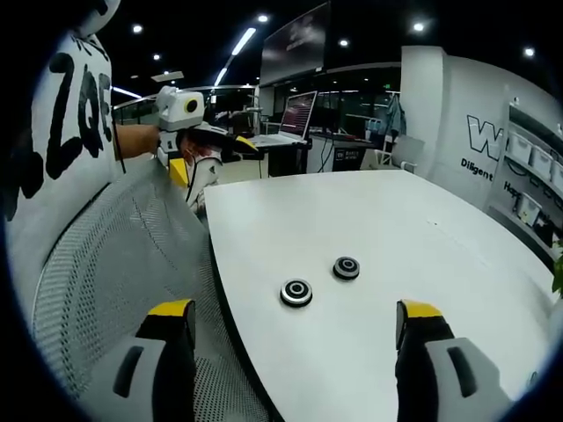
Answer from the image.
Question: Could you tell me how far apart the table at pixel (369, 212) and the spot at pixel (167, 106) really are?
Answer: ~53 cm

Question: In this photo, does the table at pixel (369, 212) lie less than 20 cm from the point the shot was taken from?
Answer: no

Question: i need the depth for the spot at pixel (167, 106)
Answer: ~21 cm

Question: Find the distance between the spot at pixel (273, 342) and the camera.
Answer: ~18 cm

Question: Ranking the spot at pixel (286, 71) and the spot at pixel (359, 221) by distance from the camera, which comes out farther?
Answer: the spot at pixel (286, 71)

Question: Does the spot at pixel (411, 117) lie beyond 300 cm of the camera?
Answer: no

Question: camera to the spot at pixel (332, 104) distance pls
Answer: ~365 cm

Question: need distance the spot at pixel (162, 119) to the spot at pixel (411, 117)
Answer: ~274 cm

